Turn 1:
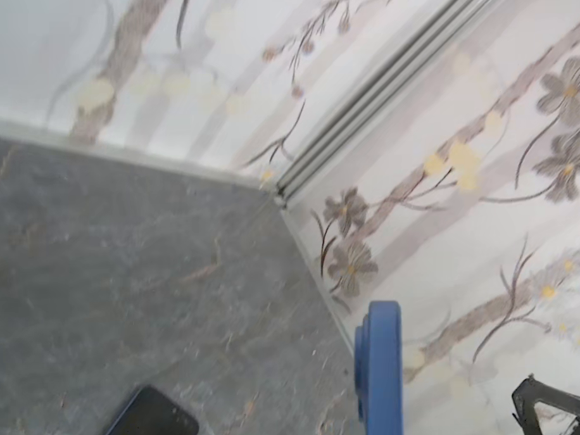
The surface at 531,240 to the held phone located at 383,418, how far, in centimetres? The held phone located at 383,418 lies at a distance from the surface at 531,240 of about 66.2 cm.
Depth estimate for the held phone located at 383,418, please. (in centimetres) The held phone located at 383,418 has a depth from the camera of 7.6 cm.
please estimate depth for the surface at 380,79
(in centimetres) The depth of the surface at 380,79 is 79.4 cm.
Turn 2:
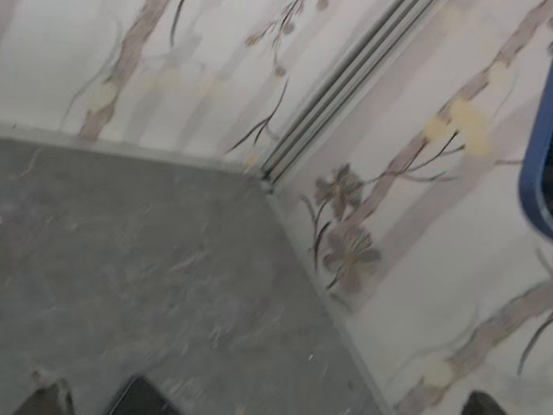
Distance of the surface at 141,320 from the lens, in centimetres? Along the camera's viewing axis, the surface at 141,320 is 59.1 cm out.
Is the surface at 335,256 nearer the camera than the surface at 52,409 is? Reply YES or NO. NO.
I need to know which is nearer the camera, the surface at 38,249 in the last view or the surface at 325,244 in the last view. Of the surface at 325,244 in the last view and the surface at 38,249 in the last view, the one nearer the lens is the surface at 38,249 in the last view.
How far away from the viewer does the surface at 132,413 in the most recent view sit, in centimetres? The image puts the surface at 132,413 in the most recent view at a depth of 51.4 cm.
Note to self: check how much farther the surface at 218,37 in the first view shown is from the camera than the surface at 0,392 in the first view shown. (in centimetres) The camera's distance to the surface at 218,37 in the first view shown is greater than its distance to the surface at 0,392 in the first view shown by 23.4 cm.
